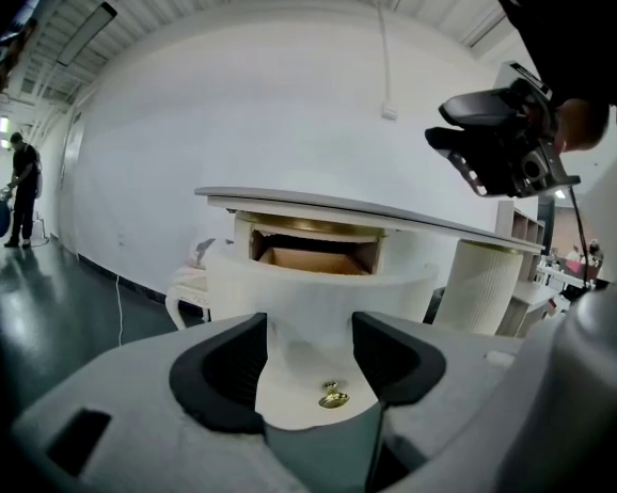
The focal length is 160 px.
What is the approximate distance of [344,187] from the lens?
0.74 m

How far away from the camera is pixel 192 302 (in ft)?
1.99

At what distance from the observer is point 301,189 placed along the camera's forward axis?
29.58 inches

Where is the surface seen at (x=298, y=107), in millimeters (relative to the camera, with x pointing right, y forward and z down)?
(-57, 661, -715)

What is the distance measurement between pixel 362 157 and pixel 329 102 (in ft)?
1.13

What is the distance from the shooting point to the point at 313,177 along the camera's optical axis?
29.04 inches

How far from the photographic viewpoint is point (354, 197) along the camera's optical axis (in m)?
0.75

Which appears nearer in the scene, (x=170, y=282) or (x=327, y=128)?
(x=170, y=282)

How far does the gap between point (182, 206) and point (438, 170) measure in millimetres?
1491

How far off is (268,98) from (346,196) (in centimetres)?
68.4

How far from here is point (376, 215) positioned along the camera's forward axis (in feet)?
0.61

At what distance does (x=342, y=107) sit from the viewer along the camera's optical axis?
653 mm

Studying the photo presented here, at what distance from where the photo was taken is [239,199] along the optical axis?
0.582 ft

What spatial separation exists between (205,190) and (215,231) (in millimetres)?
727

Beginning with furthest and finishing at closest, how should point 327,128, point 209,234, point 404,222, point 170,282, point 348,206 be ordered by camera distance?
point 209,234
point 327,128
point 170,282
point 404,222
point 348,206

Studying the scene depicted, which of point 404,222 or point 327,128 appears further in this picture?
point 327,128

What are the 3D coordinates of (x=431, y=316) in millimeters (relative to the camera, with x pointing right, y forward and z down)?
(662, 710, 389)

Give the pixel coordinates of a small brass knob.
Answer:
(333, 398)
